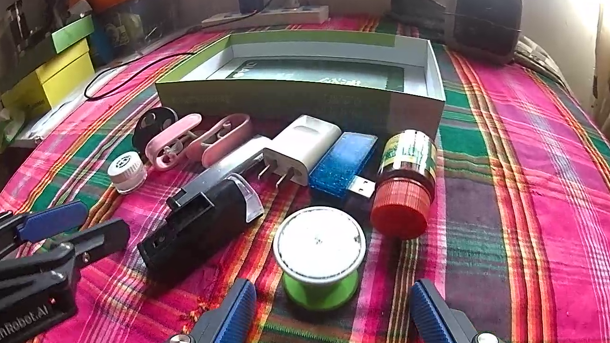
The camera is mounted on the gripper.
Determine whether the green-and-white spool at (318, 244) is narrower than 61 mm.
yes
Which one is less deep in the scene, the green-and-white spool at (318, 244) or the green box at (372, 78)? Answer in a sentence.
The green-and-white spool sits closer.
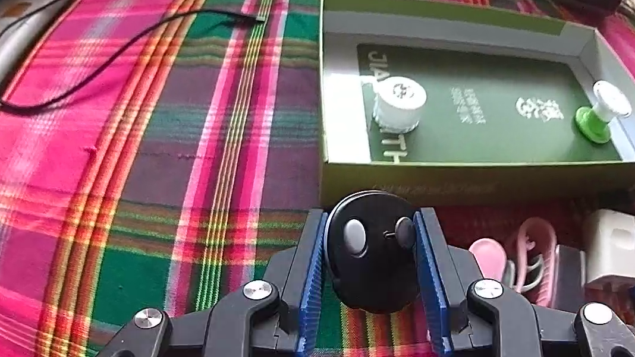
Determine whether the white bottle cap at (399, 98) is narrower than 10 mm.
no
